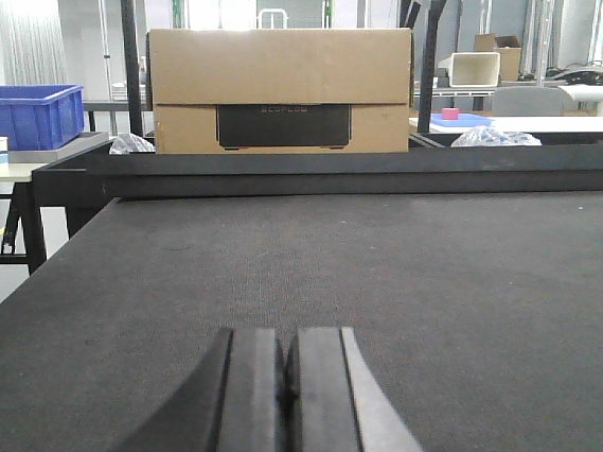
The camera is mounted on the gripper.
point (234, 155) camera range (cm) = 88.1
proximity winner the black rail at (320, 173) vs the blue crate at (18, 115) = black rail
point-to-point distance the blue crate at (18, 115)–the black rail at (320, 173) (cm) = 73.2
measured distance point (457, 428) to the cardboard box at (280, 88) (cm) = 81.5
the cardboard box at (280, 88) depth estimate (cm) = 104.2
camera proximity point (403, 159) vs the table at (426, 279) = table at (426, 279)
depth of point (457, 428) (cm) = 35.1
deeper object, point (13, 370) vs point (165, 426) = point (13, 370)
